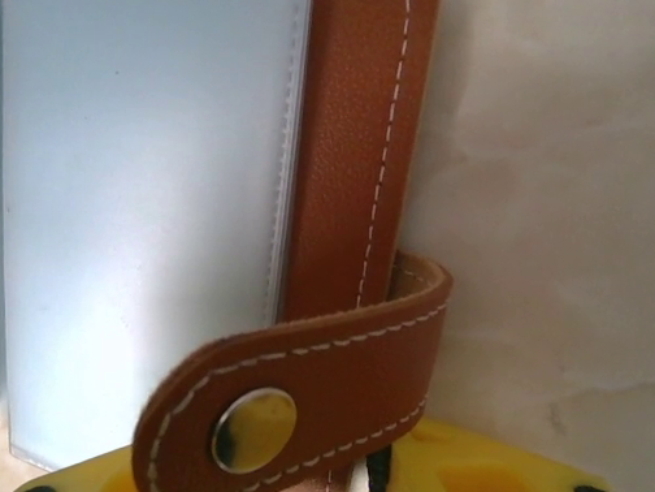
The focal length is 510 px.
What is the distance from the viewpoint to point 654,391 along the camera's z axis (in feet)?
0.253

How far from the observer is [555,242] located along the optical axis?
0.251 ft

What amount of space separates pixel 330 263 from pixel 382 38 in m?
0.033

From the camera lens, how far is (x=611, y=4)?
68 mm

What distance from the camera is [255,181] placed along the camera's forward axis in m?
0.073

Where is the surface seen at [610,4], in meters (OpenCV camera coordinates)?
(0.037, -0.032, 0.068)

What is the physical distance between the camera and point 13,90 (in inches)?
3.17

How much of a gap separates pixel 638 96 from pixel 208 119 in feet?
0.193

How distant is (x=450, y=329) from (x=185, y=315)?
43mm

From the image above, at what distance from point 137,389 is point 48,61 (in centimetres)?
5.6

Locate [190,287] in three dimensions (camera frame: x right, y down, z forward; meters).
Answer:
(-0.022, 0.006, 0.080)

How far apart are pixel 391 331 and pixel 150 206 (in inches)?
1.62

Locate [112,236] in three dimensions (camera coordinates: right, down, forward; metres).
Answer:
(-0.035, -0.002, 0.081)

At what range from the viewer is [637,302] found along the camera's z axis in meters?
0.075

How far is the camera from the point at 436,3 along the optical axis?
2.65 inches

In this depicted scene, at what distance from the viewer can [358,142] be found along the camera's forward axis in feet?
0.237

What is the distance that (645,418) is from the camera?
7.8cm
